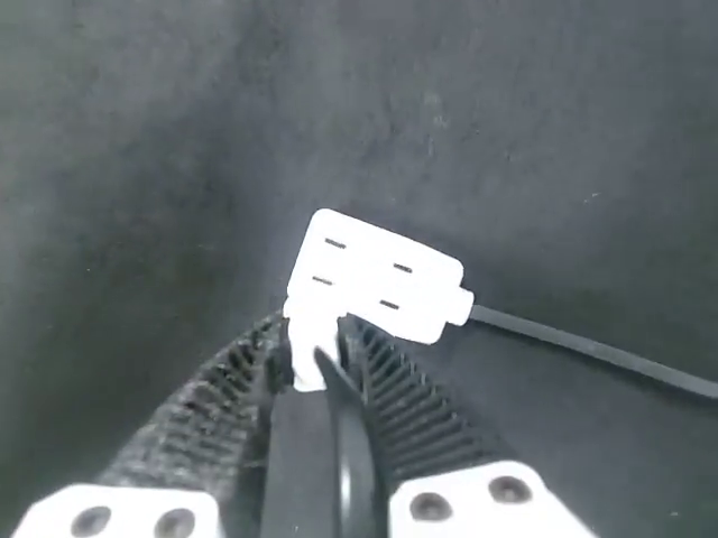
How far is the small white plug at 306,356 from where the picture was taken?

roughly 12.2 cm

What's the distance to the white outlet socket block at 376,275 from the camera position?

roughly 15.2 cm

How far is the surface at 228,54 from where the picture was taken?

roughly 17.3 cm

Please report the distance between the lens and the surface at 594,146.

roughly 16.5 cm

Which is farther away in this picture, the surface at 81,491 or the surface at 397,189?

the surface at 397,189

Along the viewing direction, how far away is the surface at 47,483?

roughly 18.1 cm

How far does the camera sit from the surface at 219,205?

roughly 17.5 cm

